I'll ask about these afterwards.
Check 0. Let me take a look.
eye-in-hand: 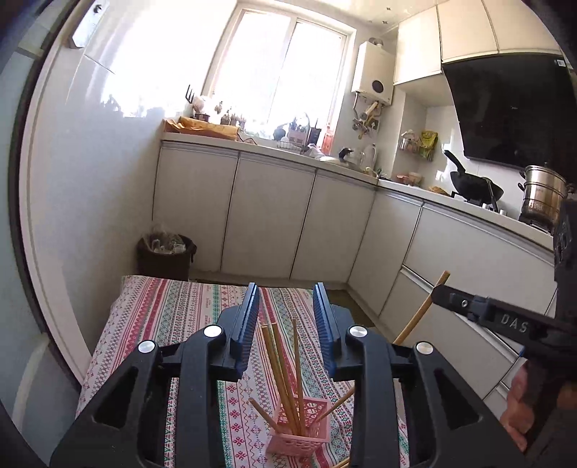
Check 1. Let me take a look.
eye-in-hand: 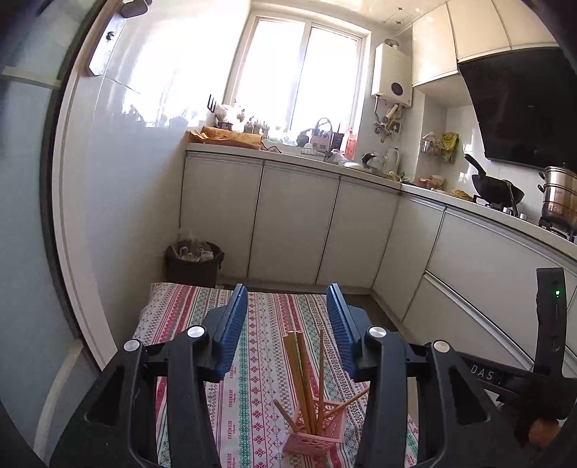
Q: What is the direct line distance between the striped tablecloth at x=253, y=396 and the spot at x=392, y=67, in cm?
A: Straight line: 207.9 centimeters.
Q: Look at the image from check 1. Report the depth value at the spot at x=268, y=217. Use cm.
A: Close to 112.8 centimeters.
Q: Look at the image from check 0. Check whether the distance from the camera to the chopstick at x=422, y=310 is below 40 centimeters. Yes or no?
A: yes
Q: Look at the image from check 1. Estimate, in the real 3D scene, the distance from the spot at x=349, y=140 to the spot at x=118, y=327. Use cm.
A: Around 184.7 centimeters, point to point.
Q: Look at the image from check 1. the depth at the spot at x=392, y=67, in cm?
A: Looks like 124.0 centimeters.
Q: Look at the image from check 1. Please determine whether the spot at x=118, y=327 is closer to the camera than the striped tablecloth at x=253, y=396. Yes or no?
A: no
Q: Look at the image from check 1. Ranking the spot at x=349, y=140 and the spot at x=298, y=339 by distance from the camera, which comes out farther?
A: The more distant is the spot at x=349, y=140.
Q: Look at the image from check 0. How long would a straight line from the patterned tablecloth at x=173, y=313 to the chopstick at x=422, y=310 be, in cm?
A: roughly 51.9 centimeters
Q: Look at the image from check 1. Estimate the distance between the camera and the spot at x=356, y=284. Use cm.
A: 135.4 centimeters from the camera.
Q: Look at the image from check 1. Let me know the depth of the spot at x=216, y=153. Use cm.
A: The camera is 98.7 centimeters from the spot at x=216, y=153.
